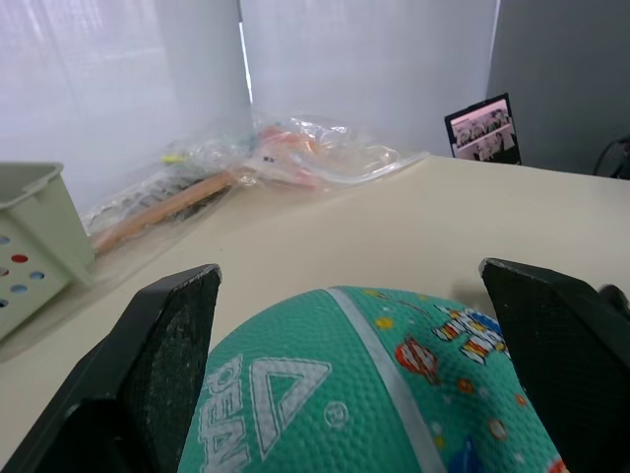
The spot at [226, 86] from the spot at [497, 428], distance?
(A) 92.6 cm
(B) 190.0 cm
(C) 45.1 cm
(A)
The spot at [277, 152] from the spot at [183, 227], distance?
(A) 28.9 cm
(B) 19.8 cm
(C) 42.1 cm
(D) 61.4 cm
(B)
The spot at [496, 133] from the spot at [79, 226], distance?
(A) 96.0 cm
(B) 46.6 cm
(A)
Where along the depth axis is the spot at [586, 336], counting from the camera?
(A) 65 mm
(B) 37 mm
(A)
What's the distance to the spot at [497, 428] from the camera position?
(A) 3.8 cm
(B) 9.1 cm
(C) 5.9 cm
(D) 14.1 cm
(B)
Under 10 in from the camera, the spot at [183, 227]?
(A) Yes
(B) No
(B)
